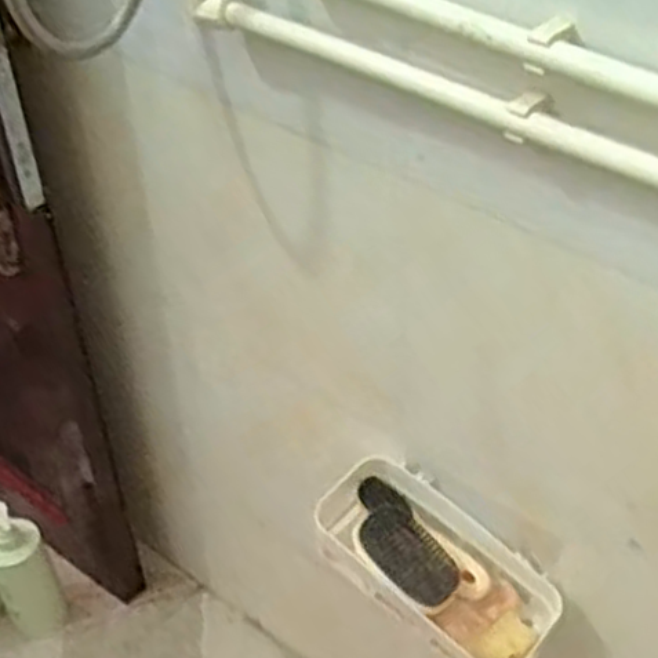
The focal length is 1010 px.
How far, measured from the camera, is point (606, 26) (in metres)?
0.637

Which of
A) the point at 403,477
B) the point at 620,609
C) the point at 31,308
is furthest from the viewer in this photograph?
the point at 31,308

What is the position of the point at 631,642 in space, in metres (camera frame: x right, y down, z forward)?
(0.274, 0.284, 0.886)

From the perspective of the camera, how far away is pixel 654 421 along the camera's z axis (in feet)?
2.603

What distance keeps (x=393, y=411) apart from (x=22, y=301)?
973 millimetres

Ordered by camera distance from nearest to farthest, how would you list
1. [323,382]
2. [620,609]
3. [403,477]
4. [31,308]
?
[620,609] → [403,477] → [323,382] → [31,308]

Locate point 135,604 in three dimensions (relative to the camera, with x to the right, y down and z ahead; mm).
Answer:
(-279, 401, 1472)

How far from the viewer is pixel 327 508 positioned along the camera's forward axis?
100.9cm

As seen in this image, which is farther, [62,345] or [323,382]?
[62,345]

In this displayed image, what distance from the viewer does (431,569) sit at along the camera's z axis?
96.0 centimetres

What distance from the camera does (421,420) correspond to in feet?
3.347

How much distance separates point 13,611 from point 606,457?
959 mm

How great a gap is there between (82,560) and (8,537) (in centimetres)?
14.2

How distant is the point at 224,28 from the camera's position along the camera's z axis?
823mm

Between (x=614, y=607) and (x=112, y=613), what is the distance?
82.4 centimetres

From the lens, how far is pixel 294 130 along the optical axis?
0.903 metres

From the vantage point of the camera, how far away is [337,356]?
1.089 metres

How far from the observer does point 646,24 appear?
0.617 m

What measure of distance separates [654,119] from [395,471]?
49.2 cm

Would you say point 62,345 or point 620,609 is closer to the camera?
point 620,609

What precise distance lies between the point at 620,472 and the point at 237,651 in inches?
30.11

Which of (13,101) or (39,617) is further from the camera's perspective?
(39,617)

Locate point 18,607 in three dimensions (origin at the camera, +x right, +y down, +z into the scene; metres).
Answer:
(-0.441, 0.399, 1.458)
